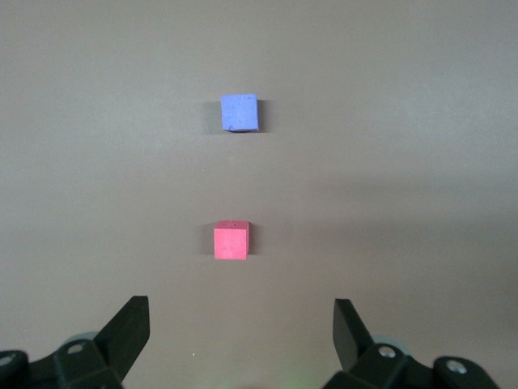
how far r the fingers from the block at (239,117)
(in cm) -> 43.6 centimeters
How far is the red-pink cube displaced sideways from the gripper fingers? (in cm) -> 4.6 centimeters to the left
Report the distance the red-pink cube lies ahead of the fingertips along the gripper's heading. (in cm) -> 41.2 centimeters
